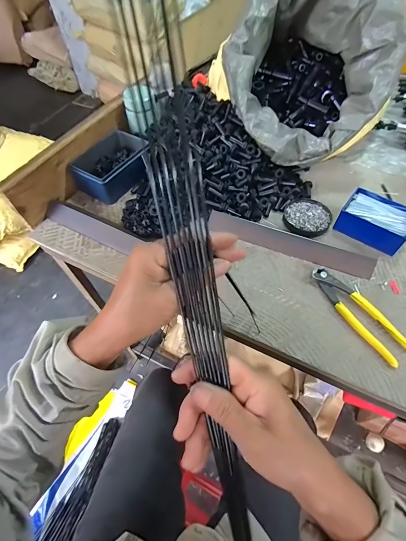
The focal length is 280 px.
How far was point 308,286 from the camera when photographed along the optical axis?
0.456 metres

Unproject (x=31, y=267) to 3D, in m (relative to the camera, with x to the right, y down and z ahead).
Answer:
(-0.973, -0.016, 1.618)

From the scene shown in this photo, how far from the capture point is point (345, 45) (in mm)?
555

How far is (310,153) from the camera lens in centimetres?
55.5

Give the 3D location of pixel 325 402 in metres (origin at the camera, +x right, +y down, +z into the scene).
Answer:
(0.450, 0.483, 1.047)

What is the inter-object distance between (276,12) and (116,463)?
2.957 ft

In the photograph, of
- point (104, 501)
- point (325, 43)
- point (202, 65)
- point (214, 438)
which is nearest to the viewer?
point (214, 438)

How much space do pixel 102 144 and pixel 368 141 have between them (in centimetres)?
62.0

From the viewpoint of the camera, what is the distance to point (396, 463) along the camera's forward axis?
0.967 m

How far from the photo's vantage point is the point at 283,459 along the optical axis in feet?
0.625

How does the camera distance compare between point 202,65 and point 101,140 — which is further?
point 202,65

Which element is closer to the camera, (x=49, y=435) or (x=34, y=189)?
(x=49, y=435)

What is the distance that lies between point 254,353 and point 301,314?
27.65 inches

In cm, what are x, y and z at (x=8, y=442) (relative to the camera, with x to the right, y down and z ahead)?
(-16.4, 14.5, 24.0)

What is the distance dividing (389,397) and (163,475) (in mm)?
399

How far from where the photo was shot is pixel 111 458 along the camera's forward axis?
0.521 meters

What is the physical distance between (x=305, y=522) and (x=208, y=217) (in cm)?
43.3

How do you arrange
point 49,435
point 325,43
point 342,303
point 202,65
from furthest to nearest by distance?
point 202,65 → point 325,43 → point 342,303 → point 49,435

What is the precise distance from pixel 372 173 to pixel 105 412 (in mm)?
1179

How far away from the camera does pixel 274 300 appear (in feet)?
1.450

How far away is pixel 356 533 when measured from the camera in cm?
19.3

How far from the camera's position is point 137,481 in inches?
19.91

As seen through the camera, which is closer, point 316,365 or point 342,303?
point 316,365
